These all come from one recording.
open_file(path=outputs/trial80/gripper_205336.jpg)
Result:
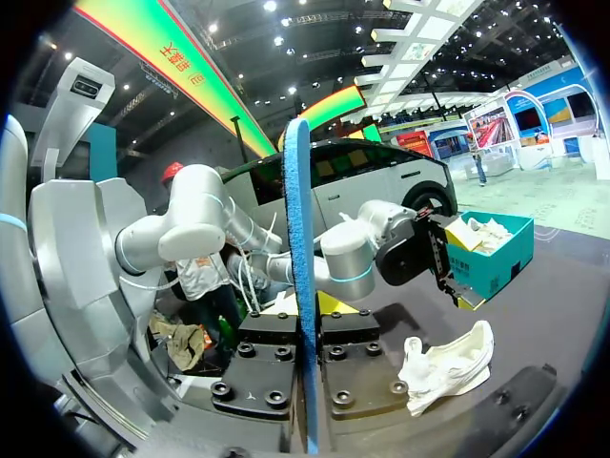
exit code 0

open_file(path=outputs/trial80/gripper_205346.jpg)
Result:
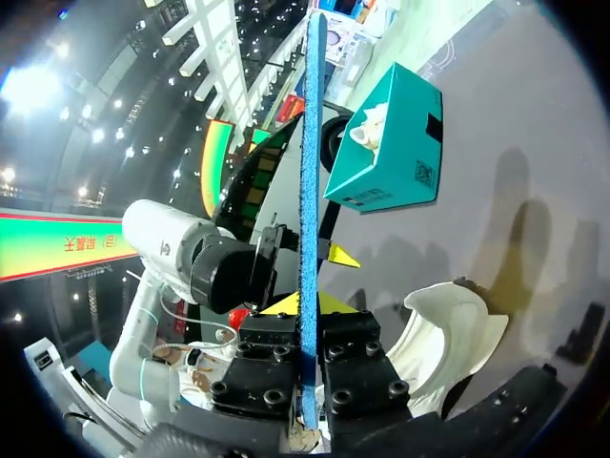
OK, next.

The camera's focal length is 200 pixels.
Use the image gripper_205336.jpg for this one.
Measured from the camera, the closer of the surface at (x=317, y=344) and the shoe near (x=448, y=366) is the surface at (x=317, y=344).
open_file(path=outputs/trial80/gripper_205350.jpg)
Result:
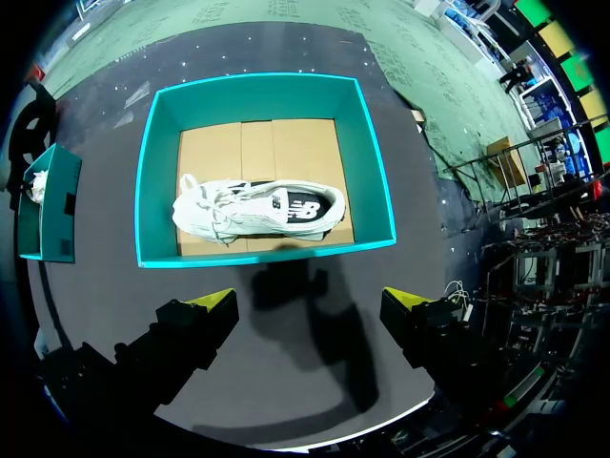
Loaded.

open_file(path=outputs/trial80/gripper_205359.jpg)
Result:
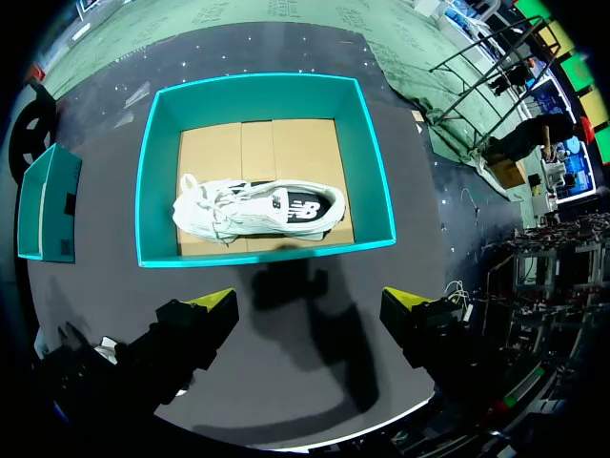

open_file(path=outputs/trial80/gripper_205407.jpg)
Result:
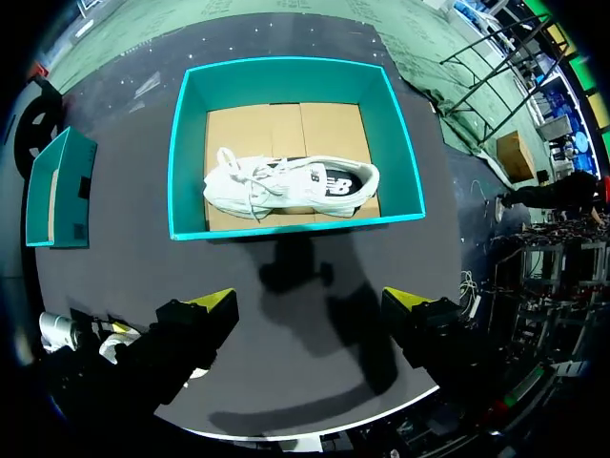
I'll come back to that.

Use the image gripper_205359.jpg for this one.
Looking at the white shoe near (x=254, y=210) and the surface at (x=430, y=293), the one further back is the surface at (x=430, y=293).
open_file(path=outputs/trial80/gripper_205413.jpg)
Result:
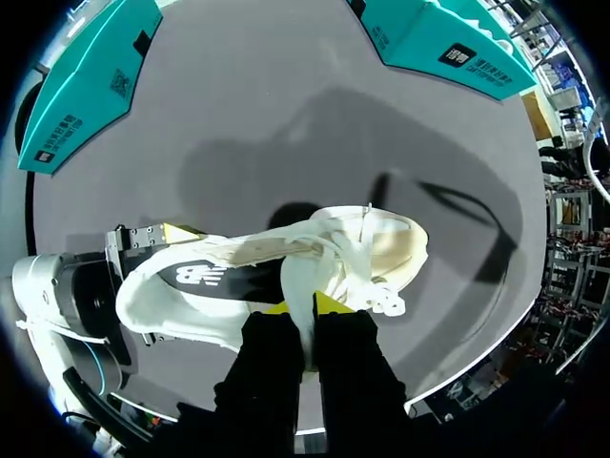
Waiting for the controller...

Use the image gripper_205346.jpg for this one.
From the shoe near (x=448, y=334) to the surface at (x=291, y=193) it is 8 ft.
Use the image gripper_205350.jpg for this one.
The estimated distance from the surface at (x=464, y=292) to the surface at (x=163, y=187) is 7 ft.
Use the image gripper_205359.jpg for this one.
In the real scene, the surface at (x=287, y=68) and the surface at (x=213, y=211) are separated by 5 ft, point to point.
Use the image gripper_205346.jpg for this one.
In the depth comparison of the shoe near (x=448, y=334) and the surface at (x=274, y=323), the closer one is the surface at (x=274, y=323).
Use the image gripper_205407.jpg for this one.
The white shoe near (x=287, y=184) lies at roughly 1 ft from the camera.
